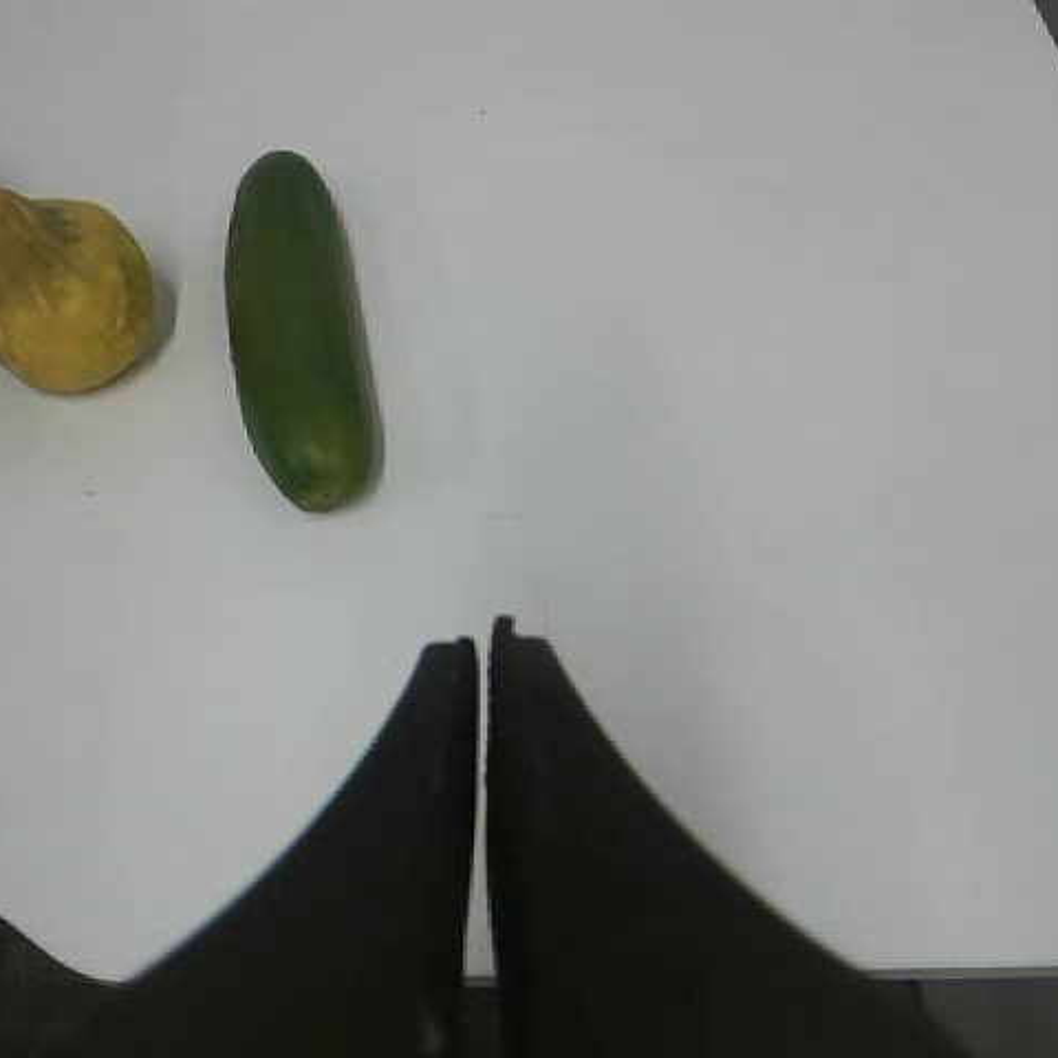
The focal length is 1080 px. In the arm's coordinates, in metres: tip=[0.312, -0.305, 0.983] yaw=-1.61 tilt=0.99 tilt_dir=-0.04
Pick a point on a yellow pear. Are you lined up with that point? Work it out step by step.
Yellow pear: pixel (58, 276)
Spot straight below the gripper: (472, 995)
Gap right in the picture ≈ -0.142 m
Gap up in the picture ≈ 0.226 m
Picture right, in the arm's axes = (cos(yaw), sin(yaw)) = (cos(-1.61), sin(-1.61)) = (-0.039, -0.999)
Picture up, in the arm's axes = (-sin(yaw), cos(yaw)) = (0.999, -0.039)
Move = gap right × picture right + gap up × picture up = -0.142 × (-0.039, -0.999) + 0.226 × (0.999, -0.039) = (0.231, 0.133) m
New position = tip + move = (0.312, -0.305) + (0.231, 0.133) = (0.543, -0.172) m
Length of the move = √(0.231² + 0.133²) = 0.267 m
Lined up (within 0.02 m)? 0.267 ≥ 0.02, so no
